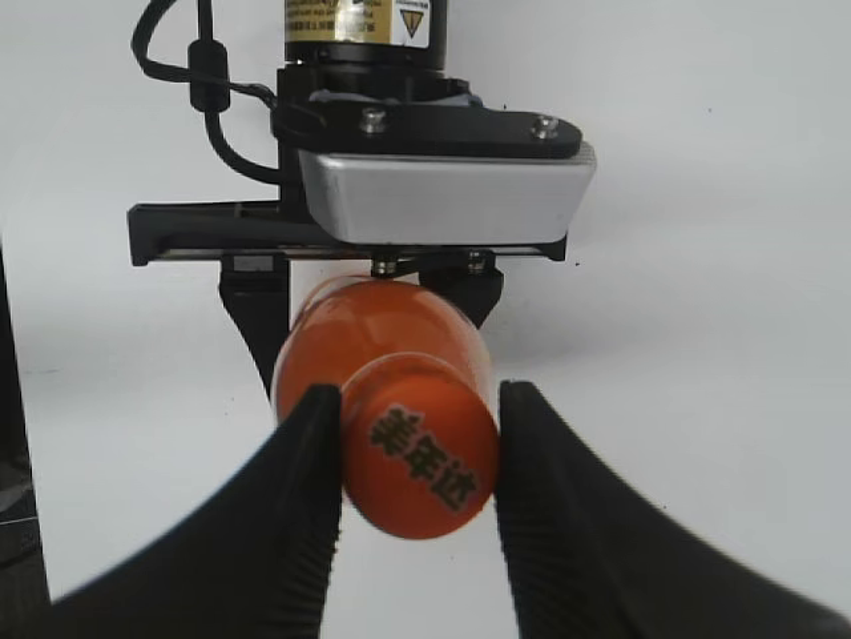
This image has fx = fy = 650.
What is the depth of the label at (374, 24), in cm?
20.8
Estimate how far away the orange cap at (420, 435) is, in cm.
11.4
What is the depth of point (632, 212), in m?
0.370
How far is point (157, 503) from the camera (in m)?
0.344
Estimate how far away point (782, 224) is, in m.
0.374
